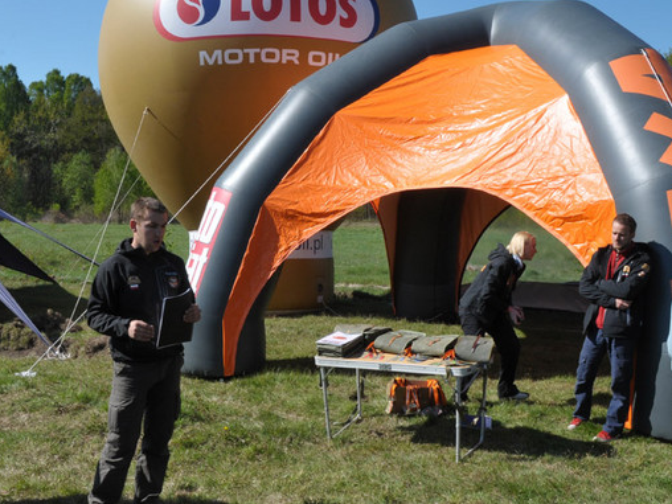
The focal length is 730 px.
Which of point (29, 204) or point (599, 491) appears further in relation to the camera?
point (29, 204)

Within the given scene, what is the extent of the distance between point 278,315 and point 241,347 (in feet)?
13.7

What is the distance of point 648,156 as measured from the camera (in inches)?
234

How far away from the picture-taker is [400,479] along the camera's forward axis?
15.8 feet

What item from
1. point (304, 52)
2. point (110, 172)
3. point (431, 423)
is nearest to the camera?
point (431, 423)

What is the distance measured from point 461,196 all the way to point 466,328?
4.79m

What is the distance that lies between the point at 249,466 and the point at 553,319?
7930 mm

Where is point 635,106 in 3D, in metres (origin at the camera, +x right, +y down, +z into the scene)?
(2.46, -1.20, 6.22)

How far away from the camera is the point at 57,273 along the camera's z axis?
17.4 m

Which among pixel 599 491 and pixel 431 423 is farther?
pixel 431 423

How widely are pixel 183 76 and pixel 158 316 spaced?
24.6 ft

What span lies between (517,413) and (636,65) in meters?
3.17

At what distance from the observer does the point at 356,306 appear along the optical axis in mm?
12779

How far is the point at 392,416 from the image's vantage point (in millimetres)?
6292

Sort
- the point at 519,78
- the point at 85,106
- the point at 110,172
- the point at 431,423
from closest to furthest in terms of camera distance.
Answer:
the point at 431,423, the point at 519,78, the point at 110,172, the point at 85,106

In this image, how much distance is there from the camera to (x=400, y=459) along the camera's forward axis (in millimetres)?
5212

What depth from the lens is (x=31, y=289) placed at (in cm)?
1413

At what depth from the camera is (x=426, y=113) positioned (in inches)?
298

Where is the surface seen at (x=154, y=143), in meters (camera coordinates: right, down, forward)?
(-2.84, -1.69, 11.20)

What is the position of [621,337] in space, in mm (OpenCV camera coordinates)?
(2136, 648, 5653)

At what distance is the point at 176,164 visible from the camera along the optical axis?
11182mm

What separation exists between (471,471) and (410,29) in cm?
527
